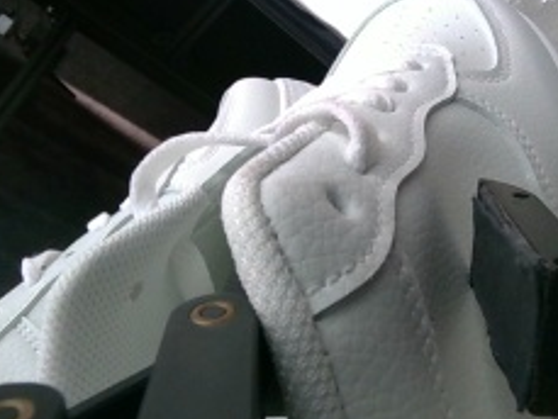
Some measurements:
[request] Determine whether the point at 520,59 is positioned farther from the camera than the point at 383,261. Return a boolean.
[reply] true
[request] between the point at 79,47 and the point at 430,344 which is further from camera
[reply] point at 79,47
[request] The point at 196,91 closer than the point at 549,337? Return a boolean.
[reply] false
[request] How far back from the lens is the point at 339,325? (Unit: centimetres) Digits only.
[reply] 8.1
[request] What's the distance between the point at 339,325 and the point at 430,344? (Unit: centimetres) Digits only.
[reply] 1.6
